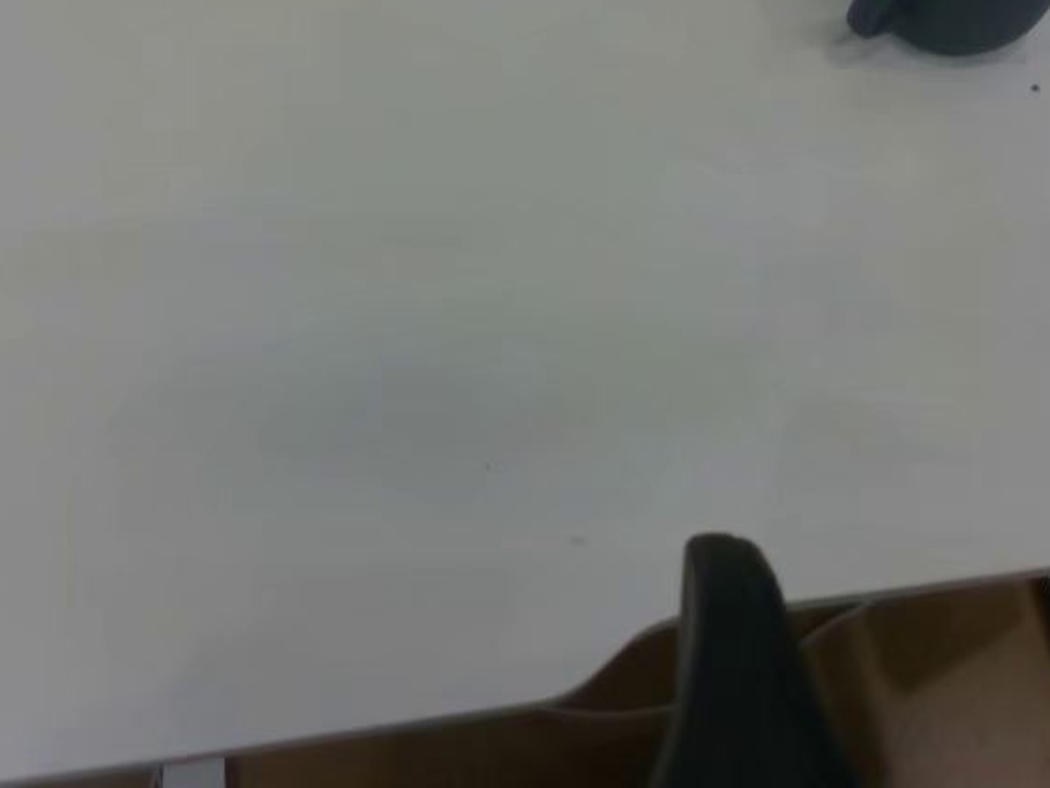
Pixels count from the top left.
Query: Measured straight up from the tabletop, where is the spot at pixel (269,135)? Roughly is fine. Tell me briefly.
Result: It's 0 centimeters up.
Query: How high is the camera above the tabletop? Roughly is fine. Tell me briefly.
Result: It's 48 centimeters up.
